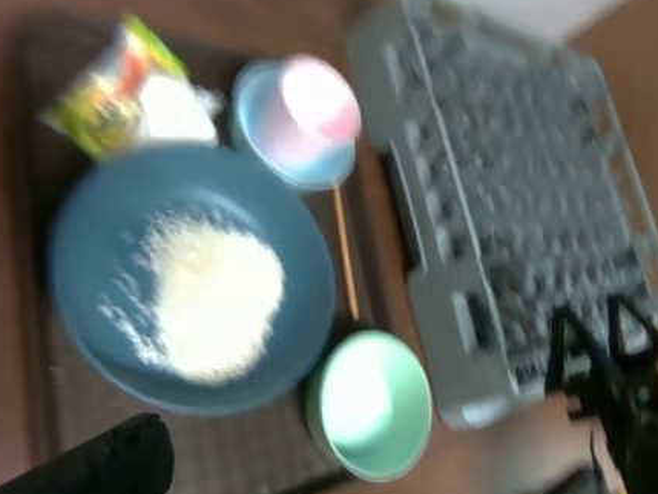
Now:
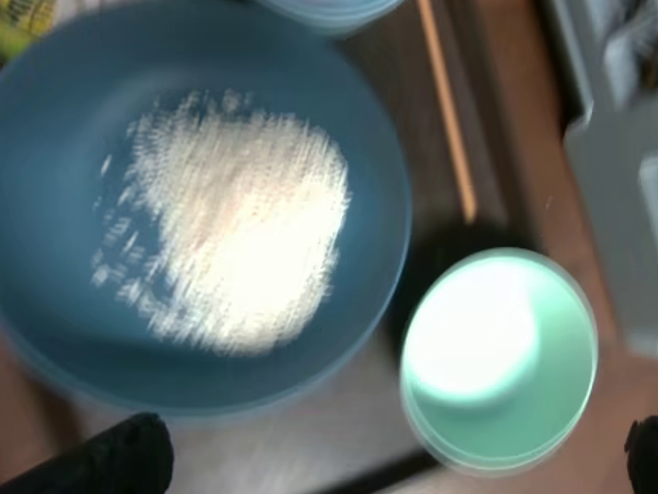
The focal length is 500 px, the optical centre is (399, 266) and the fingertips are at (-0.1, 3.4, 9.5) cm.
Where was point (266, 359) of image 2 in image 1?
[222, 390]
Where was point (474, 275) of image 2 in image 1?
[360, 348]
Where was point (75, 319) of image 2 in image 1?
[92, 337]
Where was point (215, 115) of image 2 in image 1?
[206, 219]
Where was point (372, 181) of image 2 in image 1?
[303, 282]
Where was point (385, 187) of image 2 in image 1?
[316, 285]
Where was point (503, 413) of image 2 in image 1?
[372, 452]
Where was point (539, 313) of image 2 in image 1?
[393, 382]
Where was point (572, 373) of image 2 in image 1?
[416, 421]
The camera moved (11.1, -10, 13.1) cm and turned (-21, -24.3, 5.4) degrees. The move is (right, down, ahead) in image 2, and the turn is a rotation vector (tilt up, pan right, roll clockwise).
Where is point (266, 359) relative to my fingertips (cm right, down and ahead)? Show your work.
Match in image 1: (222, 390)
Lens distortion: small
Corrected for the turn = (222, 390) rotated by (21, 24.3, -5.4) degrees = (447, 205)
Parallax in x = 447 − 266 = 181 px
Pixels from centre = 447 − 399 = 48 px
Depth = (focal length × move right − pixels from centre × move ahead) / parallax = (500 × 11.1 − 48 × 13.1) / 181 = (5550 − 628.8) / 181 = 4921.2 / 181 = 27.2 cm
Right of the camera = (x − centre x) × depth / focal length = (266 − 399) × 27.2 / 500 = -7.2 cm
Down from the camera = (y − centre y) × depth / focal length = (359 − 266) × 27.2 / 500 = 5.1 cm
From the fingertips = (right, down, depth) − fingertips = (-7.2, 5.1, 27.2) − (-0.1, 3.4, 9.5) = (-7.1, 1.7, 17.7) cm
Would the fingertips close on that exact spot? no
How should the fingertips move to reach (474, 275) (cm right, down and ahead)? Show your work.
Match in image 1: (360, 348)
Lens distortion: small
Corrected for the turn = (360, 348) rotated by (21, 24.3, -5.4) degrees = (582, 152)
Parallax in y = 152 − 275 = -123 px
Pixels from centre = 152 − 266 = -114 px
Depth = (focal length × move down − pixels from centre × move ahead) / parallax = (500 × (-10) − (-114) × 13.1) / (-123) = (-5000 − (-1493.4)) / (-123) = -3506.6 / (-123) = 28.5 cm
Right of the camera = (x − centre x) × depth / focal length = (474 − 399) × 28.5 / 500 = 4.3 cm
Down from the camera = (y − centre y) × depth / focal length = (275 − 266) × 28.5 / 500 = 0.5 cm
From the fingertips = (right, down, depth) − fingertips = (4.3, 0.5, 28.5) − (-0.1, 3.4, 9.5) = (4.4, -2.9, 19.0) cm
Would the fingertips close on that exact spot? no
